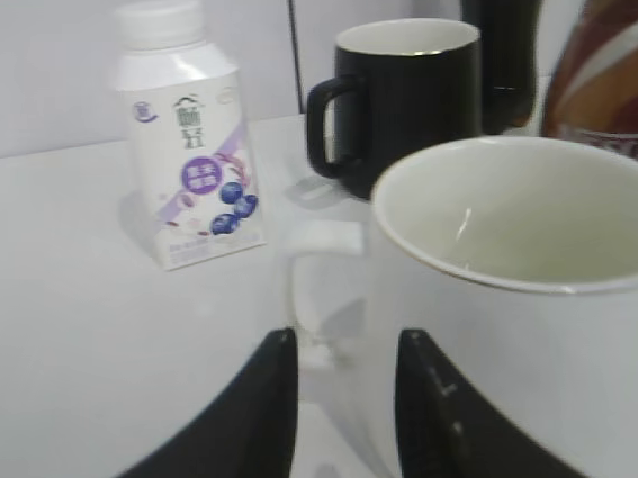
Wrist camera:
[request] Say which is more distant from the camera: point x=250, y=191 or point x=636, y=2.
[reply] point x=250, y=191
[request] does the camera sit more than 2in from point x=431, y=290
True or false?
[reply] true
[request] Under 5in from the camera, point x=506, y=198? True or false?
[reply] false
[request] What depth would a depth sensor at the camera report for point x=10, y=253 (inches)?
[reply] approximately 12.0in
